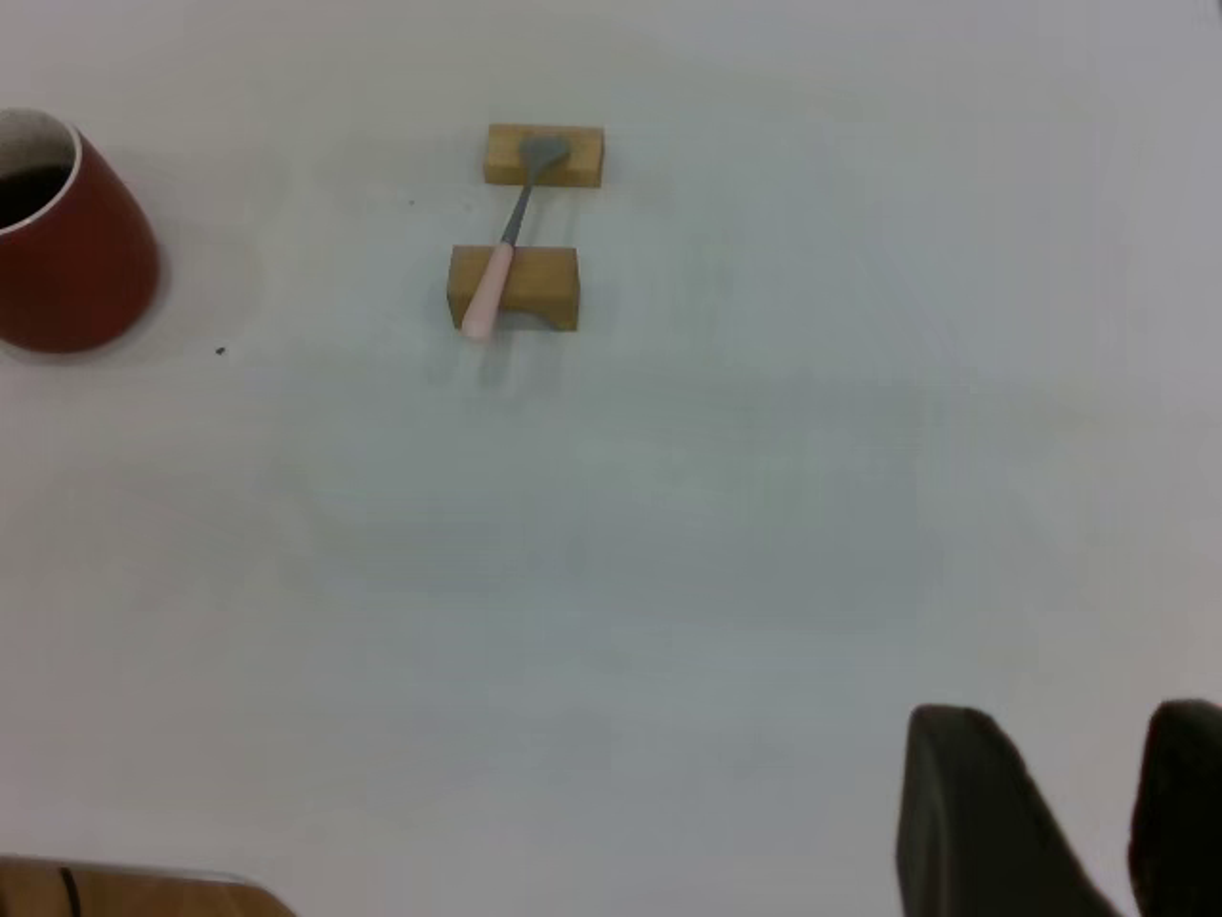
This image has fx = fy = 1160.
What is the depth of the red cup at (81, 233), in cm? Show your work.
Real size ≈ 10.2 cm
Edge pixels: (81, 134), (81, 350)
Size in pixels = 350 − 134 = 216 px
Distance = focal length × real size / size in pixels = 1160 × 10.2 / 216 = 54.8 cm
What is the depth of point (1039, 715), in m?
0.483
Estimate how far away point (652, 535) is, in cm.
52.2
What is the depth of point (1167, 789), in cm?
12.2
